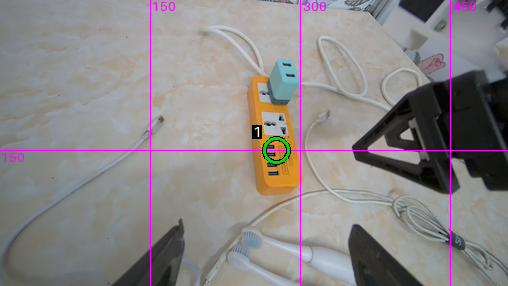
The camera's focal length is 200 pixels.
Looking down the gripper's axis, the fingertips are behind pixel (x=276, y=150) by 14 centimetres.
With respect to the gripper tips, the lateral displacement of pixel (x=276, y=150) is 1 centimetre to the right.
